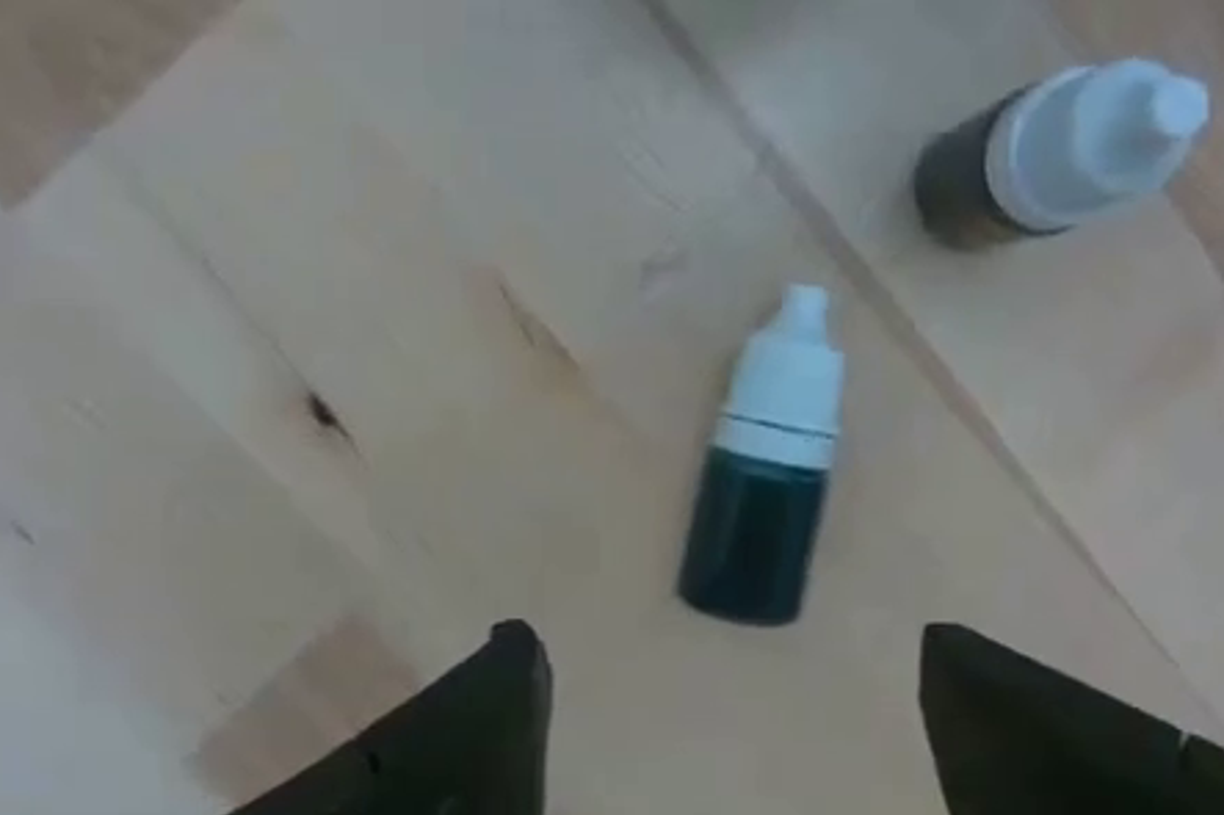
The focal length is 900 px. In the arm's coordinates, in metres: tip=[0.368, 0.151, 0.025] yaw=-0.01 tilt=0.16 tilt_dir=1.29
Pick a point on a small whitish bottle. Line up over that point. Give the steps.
Small whitish bottle: pixel (763, 487)
Spot straight below the gripper: (713, 586)
Error right in the picture ≈ 0.007 m
Error up in the picture ≈ 0.016 m
Picture right, in the arm's axes = (cos(yaw), sin(yaw)) = (cos(-0.01), sin(-0.01)) = (1.000, -0.010)
Picture up, in the arm's axes = (-sin(yaw), cos(yaw)) = (0.010, 1.000)
Move = error right × picture right + error up × picture up = 0.007 × (1.000, -0.010) + 0.016 × (0.010, 1.000) = (0.007, 0.016) m
Goal = tip + move = (0.368, 0.151) + (0.007, 0.016) = (0.375, 0.167) m
Distance to move = √(0.007² + 0.016²) = 0.017 m
Already lined up (within 0.02 m)? 0.017 < 0.02, so yes
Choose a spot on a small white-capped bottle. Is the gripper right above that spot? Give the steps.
Small white-capped bottle: pixel (1081, 142)
Spot straight below the gripper: (713, 586)
Error right in the picture ≈ 0.036 m
Error up in the picture ≈ 0.059 m
Picture right, in the arm's axes = (cos(yaw), sin(yaw)) = (cos(-0.01), sin(-0.01)) = (1.000, -0.010)
Picture up, in the arm's axes = (-sin(yaw), cos(yaw)) = (0.010, 1.000)
Move = error right × picture right + error up × picture up = 0.036 × (1.000, -0.010) + 0.059 × (0.010, 1.000) = (0.037, 0.059) m
Goal = tip + move = (0.368, 0.151) + (0.037, 0.059) = (0.405, 0.210) m
Distance to move = √(0.037² + 0.059²) = 0.070 m
Lined up (within 0.02 m)? 0.070 ≥ 0.02, so no
